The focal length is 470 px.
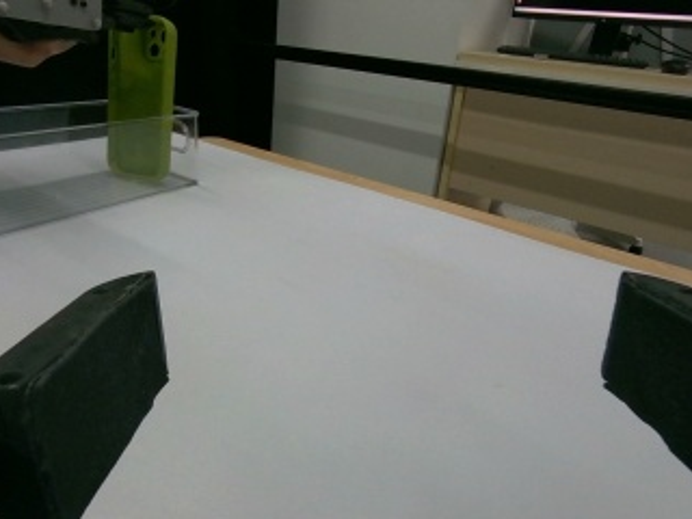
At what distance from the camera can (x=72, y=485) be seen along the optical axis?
0.063 metres

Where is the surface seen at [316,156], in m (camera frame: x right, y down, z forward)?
(-0.113, -0.401, 1.831)

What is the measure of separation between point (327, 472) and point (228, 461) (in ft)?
0.136

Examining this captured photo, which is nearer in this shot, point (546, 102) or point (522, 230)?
point (522, 230)

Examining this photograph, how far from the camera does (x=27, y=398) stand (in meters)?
0.055

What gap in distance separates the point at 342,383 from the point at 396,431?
0.128 ft

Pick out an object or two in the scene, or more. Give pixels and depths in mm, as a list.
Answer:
- green phone case [141, 98]: 473 mm

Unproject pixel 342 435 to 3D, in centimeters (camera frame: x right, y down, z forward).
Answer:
(-0.1, 7.9, 21.1)

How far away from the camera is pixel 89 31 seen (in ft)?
1.286

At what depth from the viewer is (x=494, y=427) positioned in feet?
0.733

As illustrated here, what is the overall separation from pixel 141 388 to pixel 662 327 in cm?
9.2

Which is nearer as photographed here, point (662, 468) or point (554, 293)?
point (662, 468)

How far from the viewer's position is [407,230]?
0.436m

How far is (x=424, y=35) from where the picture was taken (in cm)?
144.7

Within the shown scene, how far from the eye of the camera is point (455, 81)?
114.9 cm

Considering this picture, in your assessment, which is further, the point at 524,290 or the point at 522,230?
the point at 522,230

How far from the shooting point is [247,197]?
475mm
